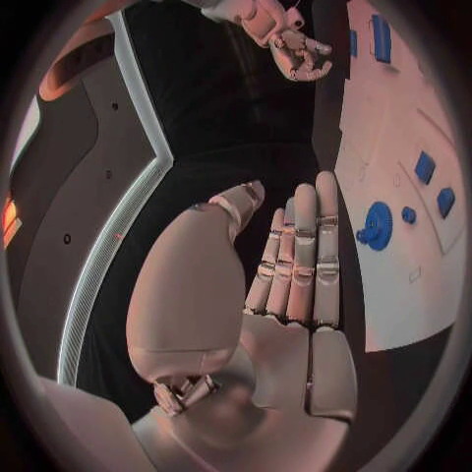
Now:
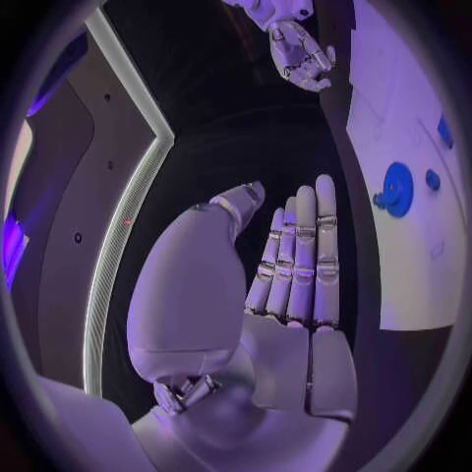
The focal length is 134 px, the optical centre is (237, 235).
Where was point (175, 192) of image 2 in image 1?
[169, 214]
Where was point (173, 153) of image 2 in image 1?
[171, 176]
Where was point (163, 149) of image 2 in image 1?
[161, 170]
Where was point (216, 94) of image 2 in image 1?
[217, 126]
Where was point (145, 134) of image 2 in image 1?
[145, 151]
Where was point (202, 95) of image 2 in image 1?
[203, 125]
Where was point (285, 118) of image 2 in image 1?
[279, 156]
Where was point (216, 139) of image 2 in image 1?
[213, 169]
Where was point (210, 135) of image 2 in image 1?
[208, 164]
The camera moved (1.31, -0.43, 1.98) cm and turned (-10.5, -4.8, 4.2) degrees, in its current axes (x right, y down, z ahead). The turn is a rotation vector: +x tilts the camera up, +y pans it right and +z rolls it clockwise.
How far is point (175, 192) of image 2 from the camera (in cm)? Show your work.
In image 1: (169, 214)
Lens distortion: too large to triangulate
Depth ≈ 108.6 cm
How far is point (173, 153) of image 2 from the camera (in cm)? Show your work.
In image 1: (171, 176)
Lens distortion: too large to triangulate
Depth ≈ 139.5 cm
